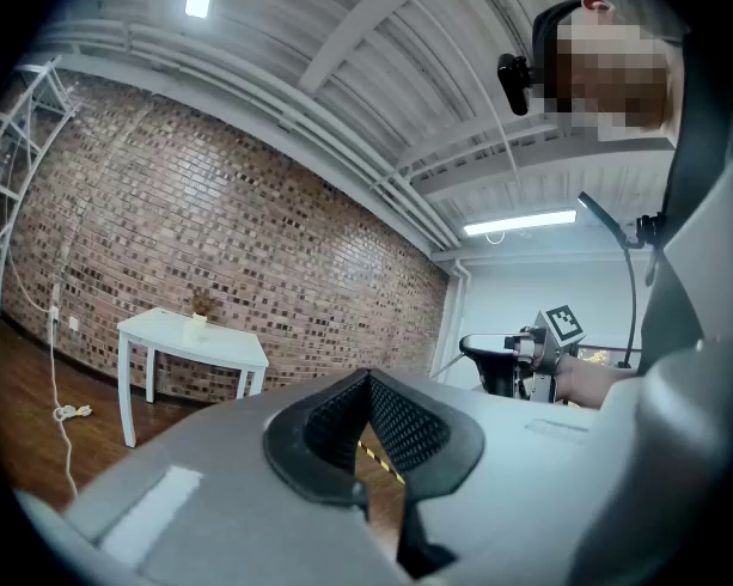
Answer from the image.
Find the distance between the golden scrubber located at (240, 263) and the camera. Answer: I can't answer that: there isn't a golden scrubber in the photo.
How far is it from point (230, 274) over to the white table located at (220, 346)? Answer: 2.0 ft
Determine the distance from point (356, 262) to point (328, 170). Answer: 3.5 ft
